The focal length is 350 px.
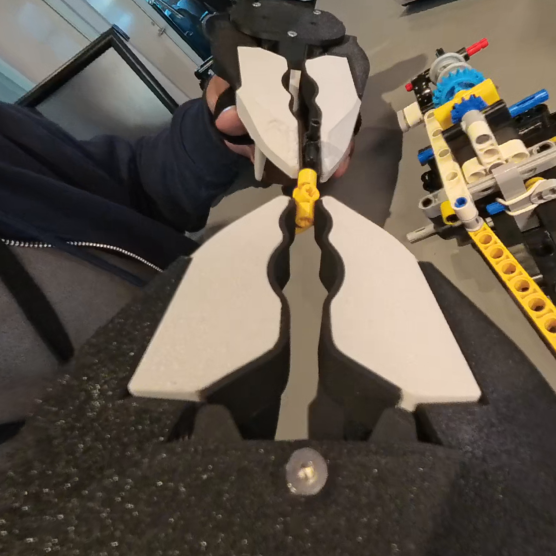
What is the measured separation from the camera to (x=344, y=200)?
24.2 centimetres

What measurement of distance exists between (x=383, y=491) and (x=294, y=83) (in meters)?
0.215

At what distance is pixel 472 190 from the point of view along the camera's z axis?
13.0 cm

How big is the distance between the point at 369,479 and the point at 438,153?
0.462 ft

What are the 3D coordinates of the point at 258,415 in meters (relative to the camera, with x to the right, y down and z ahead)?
(-0.008, 0.071, 0.207)

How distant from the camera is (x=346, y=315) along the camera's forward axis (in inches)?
3.18

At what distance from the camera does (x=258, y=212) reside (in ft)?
0.375

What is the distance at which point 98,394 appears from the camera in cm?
7.0

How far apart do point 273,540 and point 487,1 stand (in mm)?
348

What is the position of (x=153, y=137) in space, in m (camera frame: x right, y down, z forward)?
(-0.133, -0.157, 0.379)

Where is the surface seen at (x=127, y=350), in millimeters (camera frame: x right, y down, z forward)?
(-29, 13, 76)

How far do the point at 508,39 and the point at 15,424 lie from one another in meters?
0.373

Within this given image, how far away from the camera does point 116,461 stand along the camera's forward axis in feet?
0.200

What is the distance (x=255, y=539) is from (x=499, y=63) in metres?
0.267

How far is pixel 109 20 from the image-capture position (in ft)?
10.183

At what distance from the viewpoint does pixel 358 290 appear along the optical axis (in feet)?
0.283

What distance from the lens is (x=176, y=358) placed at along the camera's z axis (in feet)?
0.243
